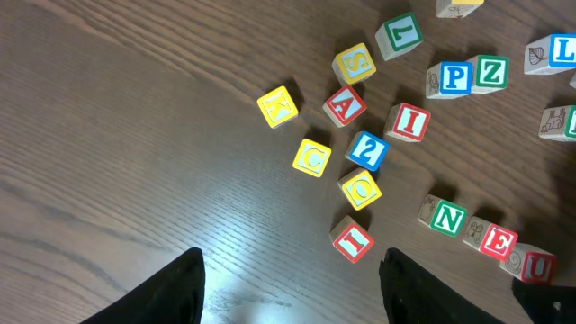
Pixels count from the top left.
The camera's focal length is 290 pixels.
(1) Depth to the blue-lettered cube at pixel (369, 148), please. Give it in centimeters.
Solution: About 27.7 cm from the camera.
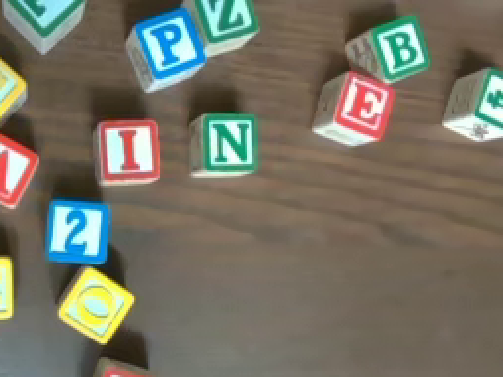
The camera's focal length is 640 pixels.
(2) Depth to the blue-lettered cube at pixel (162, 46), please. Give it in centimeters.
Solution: About 32.2 cm from the camera.
